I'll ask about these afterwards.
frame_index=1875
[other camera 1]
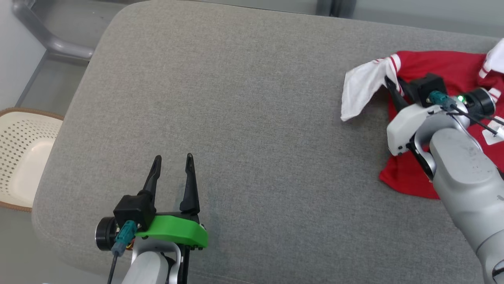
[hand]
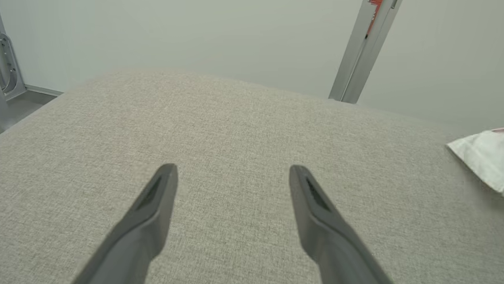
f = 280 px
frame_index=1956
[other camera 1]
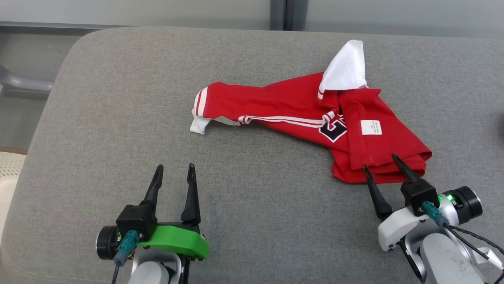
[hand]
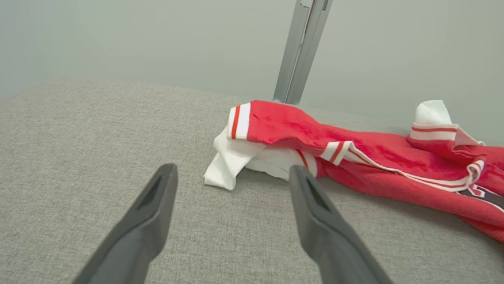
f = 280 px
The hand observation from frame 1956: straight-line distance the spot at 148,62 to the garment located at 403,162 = 63.2 cm
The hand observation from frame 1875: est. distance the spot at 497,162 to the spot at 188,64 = 66.3 cm
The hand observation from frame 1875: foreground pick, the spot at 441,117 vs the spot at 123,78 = the spot at 123,78
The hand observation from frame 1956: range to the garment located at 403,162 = 27.6 cm
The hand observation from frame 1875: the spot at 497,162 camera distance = 29.8 cm
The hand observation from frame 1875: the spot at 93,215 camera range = 19.1 cm
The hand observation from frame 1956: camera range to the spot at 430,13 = 65.2 cm
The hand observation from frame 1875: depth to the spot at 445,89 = 69.6 cm
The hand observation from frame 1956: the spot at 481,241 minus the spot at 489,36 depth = -42.6 cm
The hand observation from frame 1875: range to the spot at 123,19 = 71.7 cm
